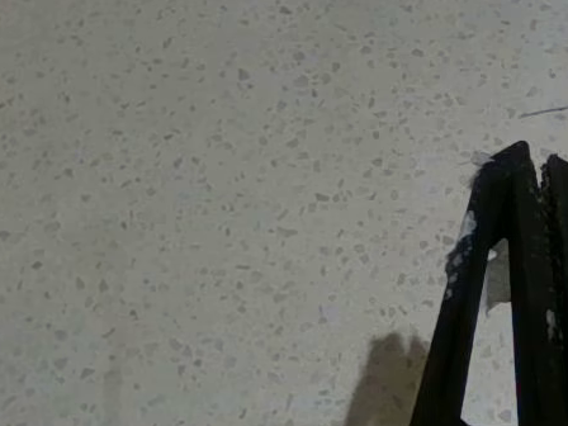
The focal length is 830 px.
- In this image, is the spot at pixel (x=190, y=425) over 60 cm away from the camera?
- No
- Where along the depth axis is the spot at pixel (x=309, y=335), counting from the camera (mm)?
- Around 268 mm
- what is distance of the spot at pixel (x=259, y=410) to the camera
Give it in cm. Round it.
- Around 26 cm
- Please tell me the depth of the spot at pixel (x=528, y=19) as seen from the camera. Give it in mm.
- Around 303 mm
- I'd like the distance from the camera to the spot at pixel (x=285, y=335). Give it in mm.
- Around 269 mm
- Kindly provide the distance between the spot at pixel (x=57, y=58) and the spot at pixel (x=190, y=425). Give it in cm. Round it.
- Around 15 cm
